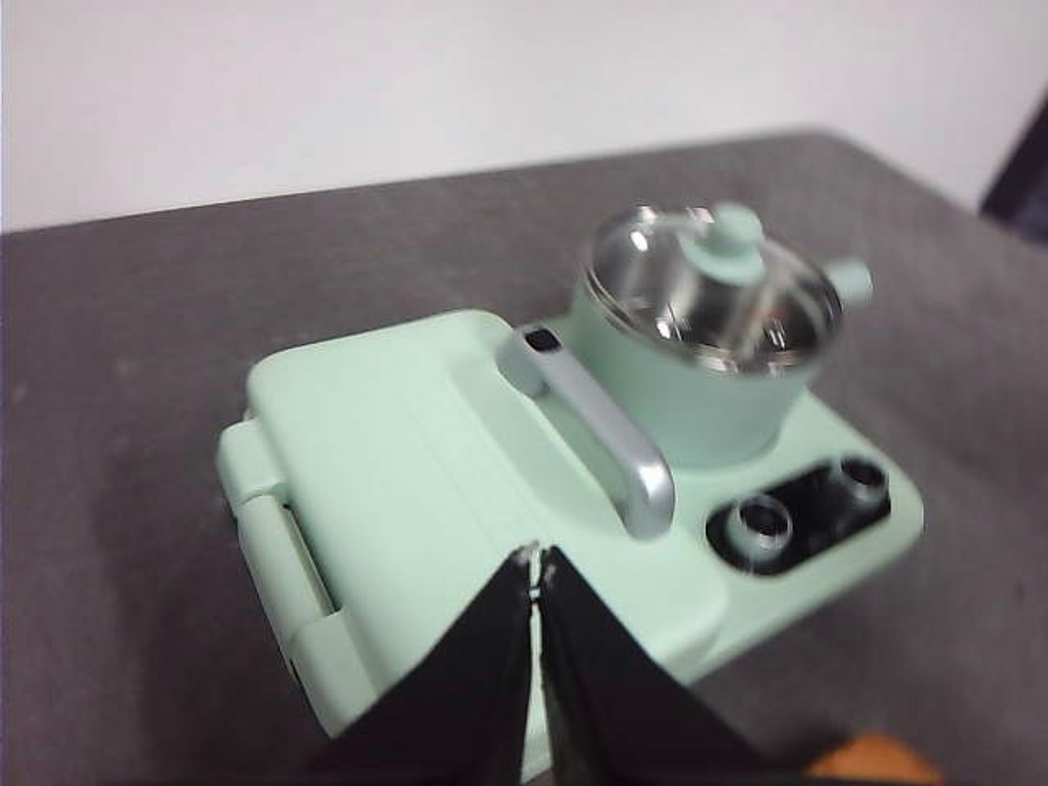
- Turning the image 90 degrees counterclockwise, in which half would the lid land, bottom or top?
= top
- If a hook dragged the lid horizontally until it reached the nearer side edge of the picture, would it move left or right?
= right
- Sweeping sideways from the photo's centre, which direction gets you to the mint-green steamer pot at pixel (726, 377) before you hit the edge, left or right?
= right
